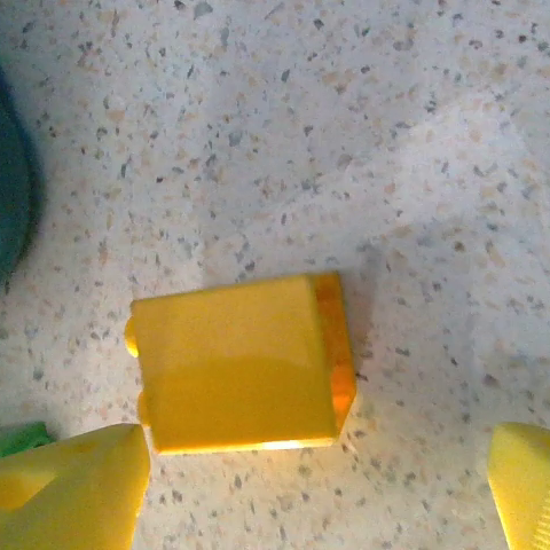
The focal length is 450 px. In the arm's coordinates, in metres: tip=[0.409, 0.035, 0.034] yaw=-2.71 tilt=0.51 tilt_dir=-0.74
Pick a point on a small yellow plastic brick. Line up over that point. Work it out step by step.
Small yellow plastic brick: pixel (245, 363)
Spot straight below the gripper: (316, 446)
Offset right in the picture ≈ -0.012 m
Offset up in the picture ≈ 0.019 m
Picture right, in the arm's axes = (cos(yaw), sin(yaw)) = (cos(-2.71), sin(-2.71)) = (-0.908, -0.418)
Picture up, in the arm's axes = (-sin(yaw), cos(yaw)) = (0.418, -0.908)
Move = offset right * picture right + offset up * picture up = -0.012 * (-0.908, -0.418) + 0.019 * (0.418, -0.908) = (0.019, -0.012) m
Target = tip + move = (0.409, 0.035) + (0.019, -0.012) = (0.428, 0.023) m
Length of the move = sqrt(0.019^2 + (-0.012)^2) = 0.022 m
Lined up before the move (within 0.02 m)? 0.022 >= 0.02, so no
